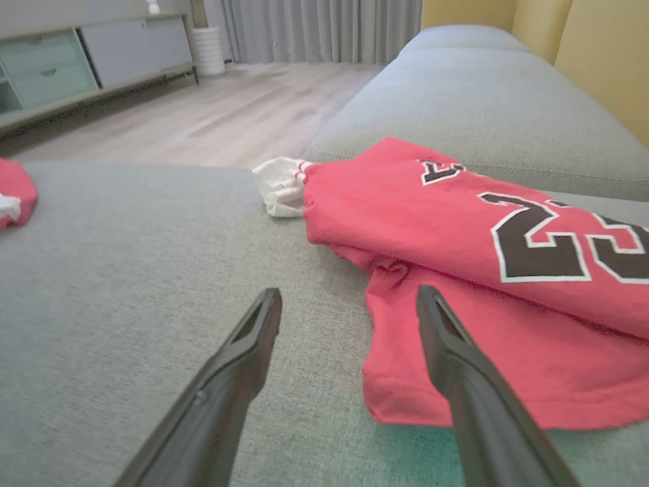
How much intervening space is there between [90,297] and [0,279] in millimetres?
87

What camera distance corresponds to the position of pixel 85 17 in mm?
2225

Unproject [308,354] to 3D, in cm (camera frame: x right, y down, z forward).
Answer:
(-0.8, 5.6, 16.4)

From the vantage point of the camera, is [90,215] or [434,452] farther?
[90,215]

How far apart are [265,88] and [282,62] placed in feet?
3.979

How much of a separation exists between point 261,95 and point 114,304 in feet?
7.909

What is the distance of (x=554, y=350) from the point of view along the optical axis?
0.484 feet

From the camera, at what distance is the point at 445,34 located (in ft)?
5.858

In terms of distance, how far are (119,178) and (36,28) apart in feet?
6.562

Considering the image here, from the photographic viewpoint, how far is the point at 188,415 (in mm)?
66

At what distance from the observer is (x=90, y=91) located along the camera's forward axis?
6.578 ft

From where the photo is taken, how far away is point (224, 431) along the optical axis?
6.8cm

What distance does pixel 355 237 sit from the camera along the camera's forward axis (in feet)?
0.612

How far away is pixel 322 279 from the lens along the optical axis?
0.684ft

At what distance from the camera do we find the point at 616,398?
0.431ft

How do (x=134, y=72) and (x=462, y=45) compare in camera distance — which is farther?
(x=134, y=72)

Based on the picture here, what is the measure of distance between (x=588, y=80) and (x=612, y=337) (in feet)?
3.239

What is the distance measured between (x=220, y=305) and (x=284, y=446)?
0.093 metres

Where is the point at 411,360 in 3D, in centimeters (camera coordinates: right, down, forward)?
(3.9, 5.2, 14.2)

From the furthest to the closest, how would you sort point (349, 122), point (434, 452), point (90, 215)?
point (349, 122)
point (90, 215)
point (434, 452)

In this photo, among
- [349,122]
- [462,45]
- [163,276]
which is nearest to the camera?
[163,276]

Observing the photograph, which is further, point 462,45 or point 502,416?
point 462,45

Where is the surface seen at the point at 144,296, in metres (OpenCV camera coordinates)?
(-0.111, 0.033, 0.209)
